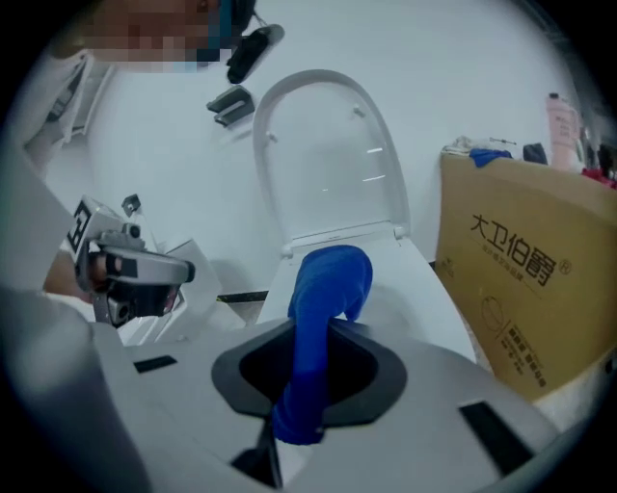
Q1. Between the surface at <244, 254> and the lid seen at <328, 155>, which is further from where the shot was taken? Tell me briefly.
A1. Farther: the surface at <244, 254>

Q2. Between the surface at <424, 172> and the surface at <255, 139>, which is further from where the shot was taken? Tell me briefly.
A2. Farther: the surface at <424, 172>

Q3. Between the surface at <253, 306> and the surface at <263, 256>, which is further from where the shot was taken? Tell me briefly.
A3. Farther: the surface at <253, 306>

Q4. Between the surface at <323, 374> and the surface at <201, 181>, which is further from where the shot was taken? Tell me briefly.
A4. Farther: the surface at <201, 181>

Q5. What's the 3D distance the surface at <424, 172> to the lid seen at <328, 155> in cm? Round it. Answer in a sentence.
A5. That's roughly 46 centimeters.

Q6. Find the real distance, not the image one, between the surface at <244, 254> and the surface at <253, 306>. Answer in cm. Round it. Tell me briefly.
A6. approx 42 centimeters

